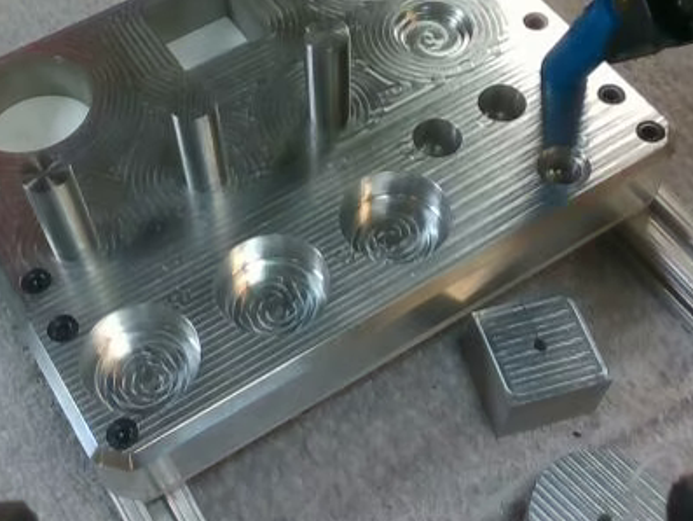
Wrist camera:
Q1. Find the distance between the cylinder seen at (564, 166) and the camera.
A1. About 397 millimeters

Q2. Looking at this photo, what's the depth of the spot at pixel (109, 84)?
A2. About 419 millimeters

Q3. Depth of the spot at pixel (219, 506) from the viewer?
A3. About 389 millimeters

Q4. How far away from the viewer does the spot at pixel (484, 252) sit?
A4. About 379 millimeters

